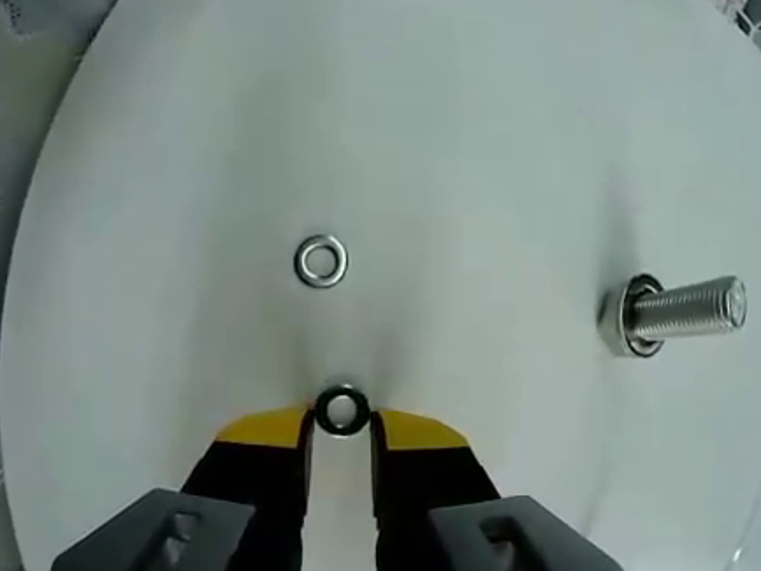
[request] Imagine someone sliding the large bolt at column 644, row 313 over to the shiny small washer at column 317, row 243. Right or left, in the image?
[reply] left
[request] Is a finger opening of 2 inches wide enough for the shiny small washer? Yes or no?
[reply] Yes
